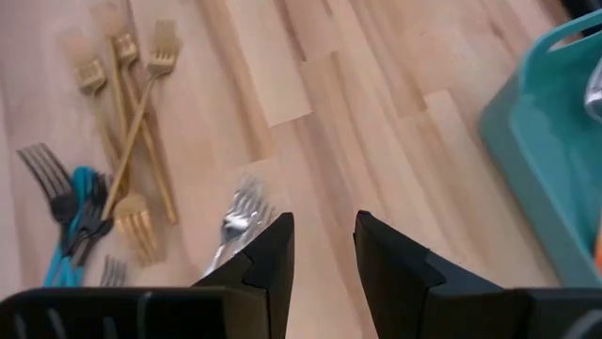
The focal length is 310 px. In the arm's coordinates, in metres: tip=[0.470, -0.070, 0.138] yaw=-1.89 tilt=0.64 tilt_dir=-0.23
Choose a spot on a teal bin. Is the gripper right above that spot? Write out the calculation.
Teal bin: pixel (540, 133)
Going straight down, the gripper lands at: (325, 241)
Gap right in the image: about 0.180 m
Gap up in the image: about 0.086 m
Image right, in the arm's axes = (cos(yaw), sin(yaw)) = (cos(-1.89), sin(-1.89)) = (-0.314, -0.949)
Image up, in the arm's axes = (-sin(yaw), cos(yaw)) = (0.949, -0.314)
Move = gap right * image right + gap up * image up = 0.180 * (-0.314, -0.949) + 0.086 * (0.949, -0.314) = (0.025, -0.198) m
Goal = tip + move = (0.470, -0.070) + (0.025, -0.198) = (0.495, -0.268) m
Length of the move = sqrt(0.025^2 + (-0.198)^2) = 0.200 m
Lined up (within 0.02 m)? 0.200 >= 0.02, so no
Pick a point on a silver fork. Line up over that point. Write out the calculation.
Silver fork: pixel (247, 217)
Going straight down, the gripper lands at: (325, 241)
Gap right in the image: about -0.063 m
Gap up in the image: about 0.019 m
Image right, in the arm's axes = (cos(yaw), sin(yaw)) = (cos(-1.89), sin(-1.89)) = (-0.314, -0.949)
Image up, in the arm's axes = (-sin(yaw), cos(yaw)) = (0.949, -0.314)
Move = gap right * image right + gap up * image up = -0.063 * (-0.314, -0.949) + 0.019 * (0.949, -0.314) = (0.038, 0.054) m
Goal = tip + move = (0.470, -0.070) + (0.038, 0.054) = (0.508, -0.016) m
Length of the move = sqrt(0.038^2 + 0.054^2) = 0.066 m
Already lined up (within 0.02 m)? 0.066 >= 0.02, so no
